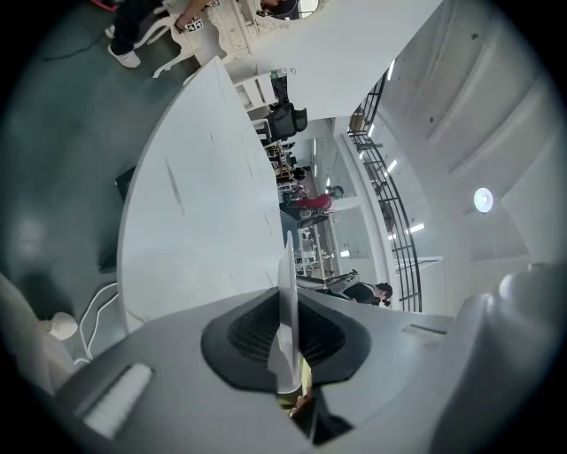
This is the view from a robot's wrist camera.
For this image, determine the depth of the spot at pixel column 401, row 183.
4089 millimeters.
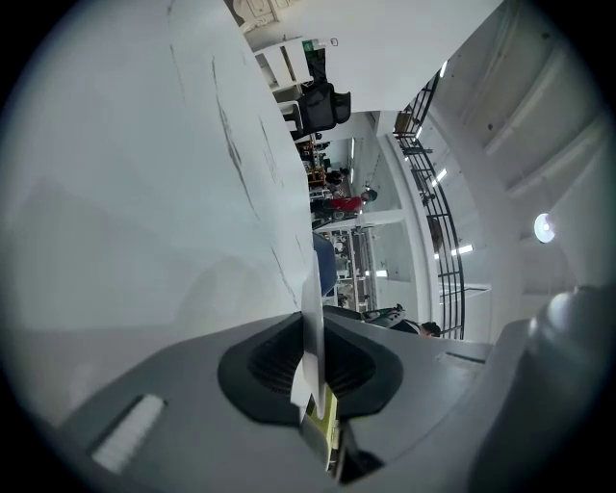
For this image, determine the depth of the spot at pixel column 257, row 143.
169 millimeters.
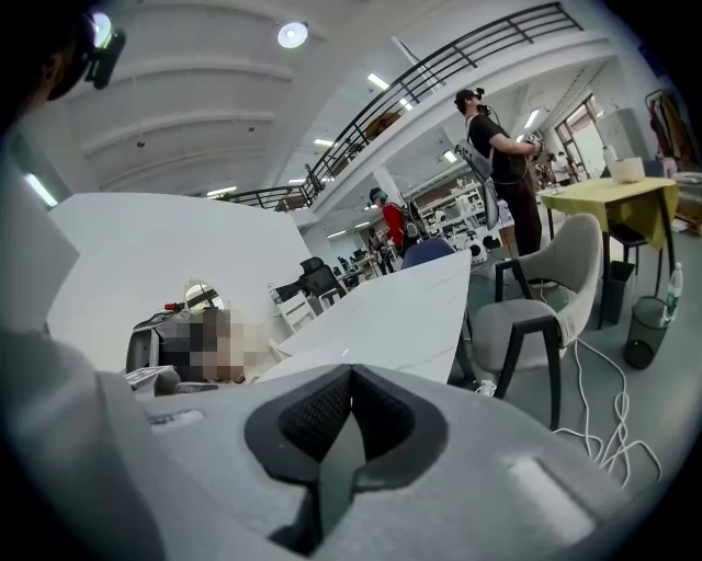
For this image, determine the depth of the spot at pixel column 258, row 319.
1832 millimeters.
